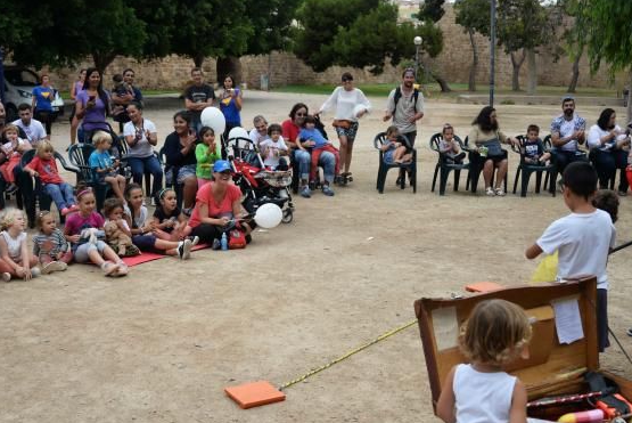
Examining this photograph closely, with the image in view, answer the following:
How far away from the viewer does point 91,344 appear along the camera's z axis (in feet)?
17.6

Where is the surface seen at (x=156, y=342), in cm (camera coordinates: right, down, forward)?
(-109, 90, 542)

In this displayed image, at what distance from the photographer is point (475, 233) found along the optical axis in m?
8.94

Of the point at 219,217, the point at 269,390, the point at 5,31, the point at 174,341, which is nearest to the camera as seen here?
the point at 269,390

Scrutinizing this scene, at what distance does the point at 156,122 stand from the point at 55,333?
16.1 m

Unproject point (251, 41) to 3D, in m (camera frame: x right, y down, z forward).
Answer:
(-2.55, -6.62, 31.47)

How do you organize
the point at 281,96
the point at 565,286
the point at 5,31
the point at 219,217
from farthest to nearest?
the point at 281,96, the point at 5,31, the point at 219,217, the point at 565,286

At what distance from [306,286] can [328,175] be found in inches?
187

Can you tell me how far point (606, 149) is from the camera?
37.1ft

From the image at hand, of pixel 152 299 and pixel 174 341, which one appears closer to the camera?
pixel 174 341

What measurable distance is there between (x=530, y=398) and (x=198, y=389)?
2.07 metres

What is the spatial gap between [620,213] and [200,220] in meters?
5.52

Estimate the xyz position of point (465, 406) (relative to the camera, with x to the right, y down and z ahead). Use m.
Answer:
(0.51, 0.67, 2.74)

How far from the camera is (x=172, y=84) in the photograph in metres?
40.5

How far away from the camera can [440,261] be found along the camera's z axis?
25.1 feet

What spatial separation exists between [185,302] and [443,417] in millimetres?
3771

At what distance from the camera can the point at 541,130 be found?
69.7ft

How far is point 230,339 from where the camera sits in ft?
18.0

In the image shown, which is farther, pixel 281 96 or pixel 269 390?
pixel 281 96

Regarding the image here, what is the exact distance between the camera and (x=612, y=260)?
309 inches

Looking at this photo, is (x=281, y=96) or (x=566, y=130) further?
(x=281, y=96)

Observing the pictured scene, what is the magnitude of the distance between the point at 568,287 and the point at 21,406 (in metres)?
2.98

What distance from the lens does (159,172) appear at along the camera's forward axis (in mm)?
10259
